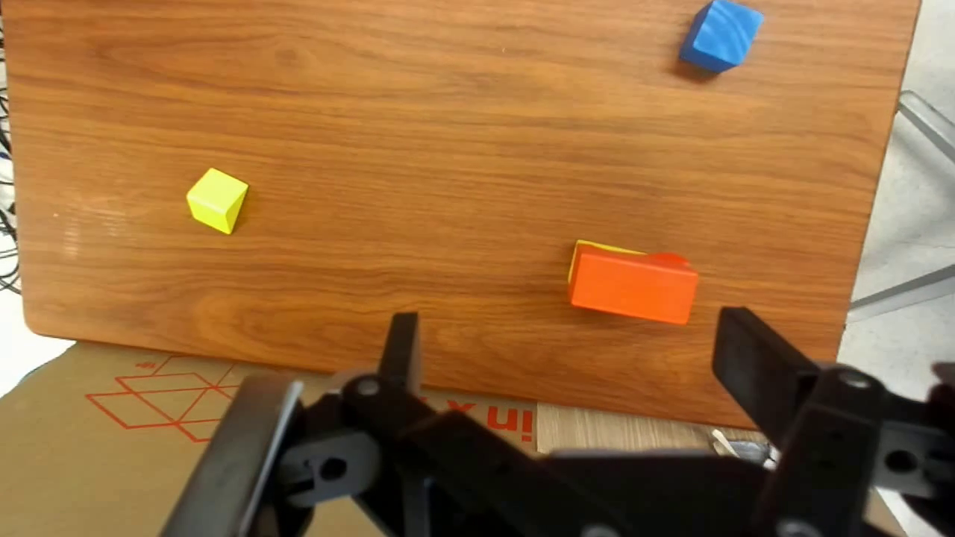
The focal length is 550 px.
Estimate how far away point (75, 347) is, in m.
0.432
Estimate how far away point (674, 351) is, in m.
0.386
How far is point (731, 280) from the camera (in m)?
0.372
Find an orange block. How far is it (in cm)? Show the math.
Position in the image: (631, 284)
Edges: (571, 272), (695, 292)
Apparent span = √((695 − 571)² + (292 − 272)²) = 126 px
True span ≈ 7.1 cm
Distance from the camera = focal length × true span ÷ apparent span = 550 × 7.1 ÷ 126 = 31.0 cm
